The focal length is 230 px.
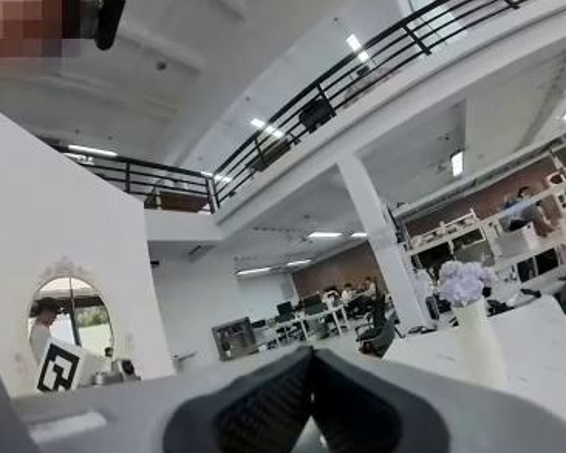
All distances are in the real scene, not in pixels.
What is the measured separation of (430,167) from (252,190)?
3.024 metres

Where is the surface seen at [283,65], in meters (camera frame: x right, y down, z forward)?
(-0.057, -3.615, 4.739)

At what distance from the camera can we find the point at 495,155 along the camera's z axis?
3.582 meters

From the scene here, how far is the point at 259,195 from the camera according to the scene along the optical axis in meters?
3.195

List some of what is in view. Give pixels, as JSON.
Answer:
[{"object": "railed balcony", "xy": [429, 23]}]

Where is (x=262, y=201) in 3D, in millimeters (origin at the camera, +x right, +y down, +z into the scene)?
(-283, -333, 3164)

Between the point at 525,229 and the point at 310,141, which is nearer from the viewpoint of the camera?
the point at 525,229

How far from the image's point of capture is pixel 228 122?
5.993 metres

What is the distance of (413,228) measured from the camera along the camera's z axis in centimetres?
611.5

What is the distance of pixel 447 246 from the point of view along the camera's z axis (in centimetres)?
505.2

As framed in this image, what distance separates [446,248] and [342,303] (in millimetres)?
3015

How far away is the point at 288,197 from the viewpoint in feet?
9.589

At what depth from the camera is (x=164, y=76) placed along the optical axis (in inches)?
169.41

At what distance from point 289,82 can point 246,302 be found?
17.317 feet

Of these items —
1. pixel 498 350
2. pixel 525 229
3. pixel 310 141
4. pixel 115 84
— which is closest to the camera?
pixel 498 350

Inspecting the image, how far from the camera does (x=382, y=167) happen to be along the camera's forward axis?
10.947ft

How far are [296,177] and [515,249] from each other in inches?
95.72

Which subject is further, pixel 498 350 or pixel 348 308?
pixel 348 308
